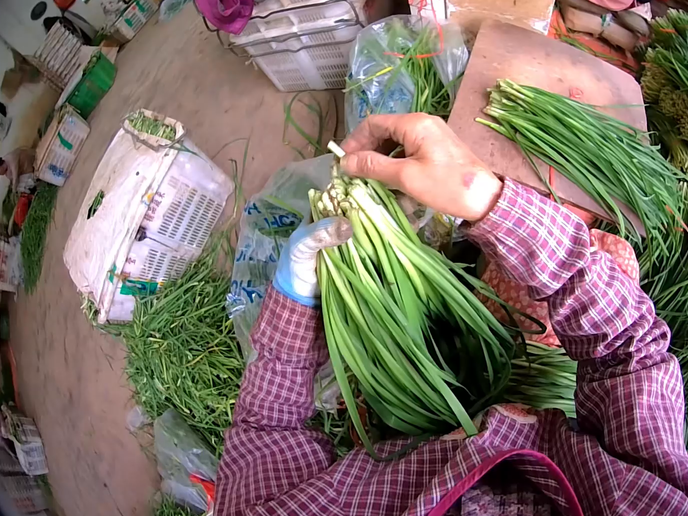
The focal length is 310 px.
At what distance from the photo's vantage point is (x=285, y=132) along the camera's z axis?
1023 millimetres

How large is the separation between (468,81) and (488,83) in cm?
3.9

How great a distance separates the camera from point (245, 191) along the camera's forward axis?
1.028 meters

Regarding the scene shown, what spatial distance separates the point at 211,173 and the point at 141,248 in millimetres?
320

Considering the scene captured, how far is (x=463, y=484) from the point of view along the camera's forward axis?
16.0cm

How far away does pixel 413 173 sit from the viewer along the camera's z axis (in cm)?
20.1

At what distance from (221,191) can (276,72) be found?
1.531ft

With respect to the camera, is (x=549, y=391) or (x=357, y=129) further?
(x=549, y=391)

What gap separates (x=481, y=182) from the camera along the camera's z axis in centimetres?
18.8

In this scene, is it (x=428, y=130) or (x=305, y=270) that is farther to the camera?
(x=305, y=270)

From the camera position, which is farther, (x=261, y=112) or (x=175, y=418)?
(x=261, y=112)

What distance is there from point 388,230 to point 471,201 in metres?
0.077

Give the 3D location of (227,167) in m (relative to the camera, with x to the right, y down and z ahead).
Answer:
(-0.458, -0.339, 1.086)

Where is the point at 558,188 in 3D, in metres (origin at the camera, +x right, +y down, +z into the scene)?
(0.338, -0.109, 0.393)

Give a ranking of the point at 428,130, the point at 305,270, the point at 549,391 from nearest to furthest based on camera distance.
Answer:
the point at 428,130, the point at 305,270, the point at 549,391

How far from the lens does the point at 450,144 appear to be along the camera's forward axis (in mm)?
196

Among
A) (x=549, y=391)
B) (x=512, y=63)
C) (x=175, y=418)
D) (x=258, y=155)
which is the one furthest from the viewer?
(x=258, y=155)

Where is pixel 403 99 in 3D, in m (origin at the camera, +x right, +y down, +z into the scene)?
(0.116, -0.327, 0.563)

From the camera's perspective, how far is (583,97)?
1.304ft

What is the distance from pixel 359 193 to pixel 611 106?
1.940 feet

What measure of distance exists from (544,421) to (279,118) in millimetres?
1169

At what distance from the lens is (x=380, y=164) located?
0.709ft

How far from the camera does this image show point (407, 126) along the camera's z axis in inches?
8.07
